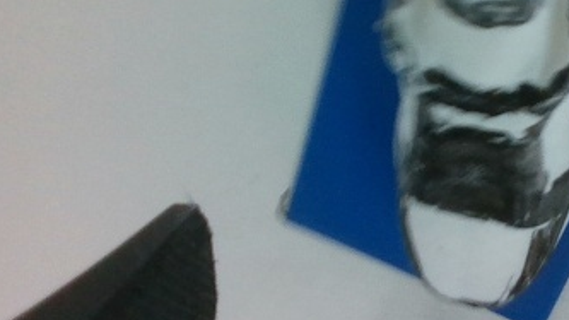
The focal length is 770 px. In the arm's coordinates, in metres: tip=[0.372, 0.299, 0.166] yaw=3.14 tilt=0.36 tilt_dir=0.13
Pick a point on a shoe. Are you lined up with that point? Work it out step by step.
Shoe: at (496, 134)
Going straight down, the gripper lands at: (540, 77)
Gap right in the picture ≈ -0.009 m
Gap up in the picture ≈ -0.016 m
Picture right, in the arm's axes = (cos(yaw), sin(yaw)) = (cos(3.14), sin(3.14)) = (-1.000, 0.002)
Picture up, in the arm's axes = (-sin(yaw), cos(yaw)) = (-0.002, -1.000)
Move = gap right × picture right + gap up × picture up = -0.009 × (-1.000, 0.002) + (-0.016) × (-0.002, -1.000) = (0.009, 0.016) m
Goal = tip + move = (0.372, 0.299) + (0.009, 0.016) = (0.381, 0.315) m
Length of the move = √(0.009² + 0.016²) = 0.018 m
Lined up (within 0.02 m)? 0.018 < 0.02, so yes
